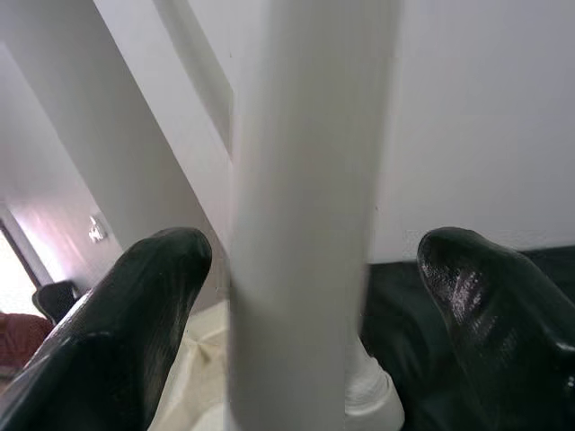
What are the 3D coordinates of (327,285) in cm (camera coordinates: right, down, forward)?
(0.9, 1.6, 8.0)

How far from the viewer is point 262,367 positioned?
0.08 meters

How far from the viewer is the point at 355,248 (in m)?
0.09

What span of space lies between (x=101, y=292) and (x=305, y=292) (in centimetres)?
4.0

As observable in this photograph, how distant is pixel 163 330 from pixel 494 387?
0.06 m

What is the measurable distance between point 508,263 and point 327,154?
0.143 ft

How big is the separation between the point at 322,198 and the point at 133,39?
96.1cm

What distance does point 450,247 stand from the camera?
87mm

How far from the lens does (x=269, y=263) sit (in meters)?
0.08

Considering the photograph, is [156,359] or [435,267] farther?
[435,267]

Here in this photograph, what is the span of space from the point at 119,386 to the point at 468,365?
69 millimetres

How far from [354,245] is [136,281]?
0.05 m

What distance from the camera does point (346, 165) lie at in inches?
3.43

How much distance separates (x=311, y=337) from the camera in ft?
0.26

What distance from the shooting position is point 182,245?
0.08 meters

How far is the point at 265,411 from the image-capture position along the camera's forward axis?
8.2cm

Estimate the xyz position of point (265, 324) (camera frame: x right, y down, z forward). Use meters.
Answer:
(-0.005, 0.025, 0.080)

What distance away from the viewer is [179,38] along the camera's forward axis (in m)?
0.83

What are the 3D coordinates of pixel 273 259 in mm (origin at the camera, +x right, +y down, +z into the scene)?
(-3, 11, 80)
